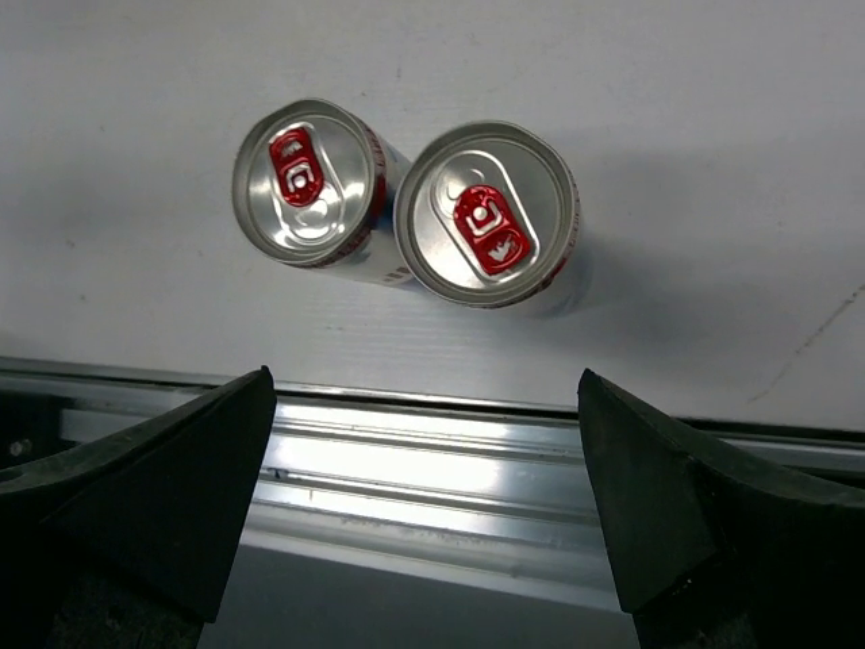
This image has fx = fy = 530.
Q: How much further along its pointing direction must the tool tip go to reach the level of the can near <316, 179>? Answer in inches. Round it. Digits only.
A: 2
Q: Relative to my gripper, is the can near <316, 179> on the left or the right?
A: left
